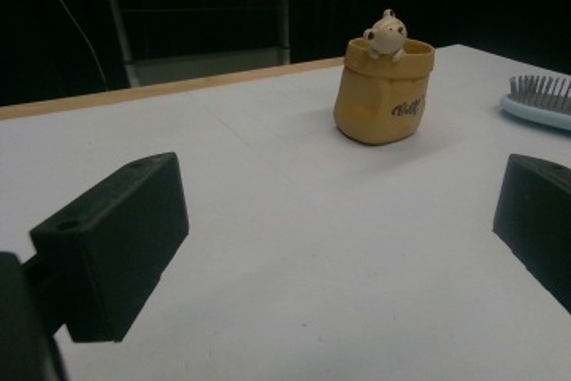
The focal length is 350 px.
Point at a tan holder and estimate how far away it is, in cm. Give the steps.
Pixel: (381, 94)
Endpoints: (372, 145), (390, 56)
Size in the image = √((390 − 372)² + (145 − 56)²) = 91 px
True size ≈ 7.4 cm
Depth = focal length × true size / size in the image = 350 × 7.4 / 91 = 28.5 cm
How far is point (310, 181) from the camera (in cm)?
25.6
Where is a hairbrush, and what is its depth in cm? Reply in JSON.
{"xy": [570, 108], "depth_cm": 35.4}
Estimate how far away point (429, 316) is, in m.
0.17
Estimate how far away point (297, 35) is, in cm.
215.1
